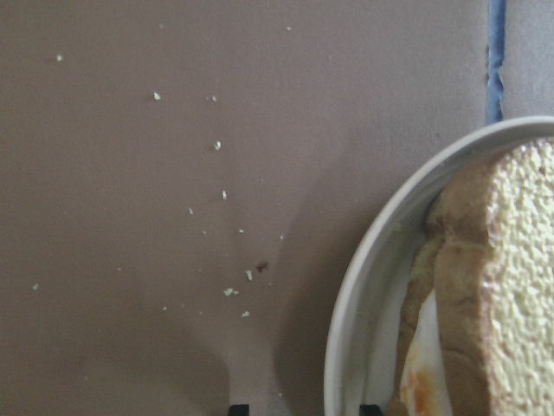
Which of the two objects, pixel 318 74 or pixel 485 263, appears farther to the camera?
pixel 318 74

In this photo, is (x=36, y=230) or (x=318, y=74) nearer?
(x=36, y=230)

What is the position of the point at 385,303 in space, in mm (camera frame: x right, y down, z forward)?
(45, 39, 169)

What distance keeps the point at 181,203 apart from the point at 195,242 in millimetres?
15

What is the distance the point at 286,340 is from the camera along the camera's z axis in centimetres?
16.1

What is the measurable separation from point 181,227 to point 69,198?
1.54 inches

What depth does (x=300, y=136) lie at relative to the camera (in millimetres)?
161

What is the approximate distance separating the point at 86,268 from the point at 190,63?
83 millimetres

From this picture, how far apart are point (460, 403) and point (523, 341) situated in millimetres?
27

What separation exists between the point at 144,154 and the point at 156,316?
59 millimetres

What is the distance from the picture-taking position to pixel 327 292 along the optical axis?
6.52 inches

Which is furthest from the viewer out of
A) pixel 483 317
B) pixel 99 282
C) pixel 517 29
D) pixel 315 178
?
pixel 517 29

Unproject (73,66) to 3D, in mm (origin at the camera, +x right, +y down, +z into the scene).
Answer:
(-70, -50, 138)

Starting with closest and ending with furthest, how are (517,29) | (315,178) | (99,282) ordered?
(99,282) < (315,178) < (517,29)

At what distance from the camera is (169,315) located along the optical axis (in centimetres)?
14.9

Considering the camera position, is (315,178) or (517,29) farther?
(517,29)

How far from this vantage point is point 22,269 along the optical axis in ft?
0.447

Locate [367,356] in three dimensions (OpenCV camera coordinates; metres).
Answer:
(0.037, 0.061, 0.167)

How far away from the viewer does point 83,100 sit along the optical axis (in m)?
0.139

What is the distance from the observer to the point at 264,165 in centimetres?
15.7

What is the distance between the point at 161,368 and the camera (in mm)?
149

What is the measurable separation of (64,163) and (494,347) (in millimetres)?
151

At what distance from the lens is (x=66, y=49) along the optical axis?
0.138m
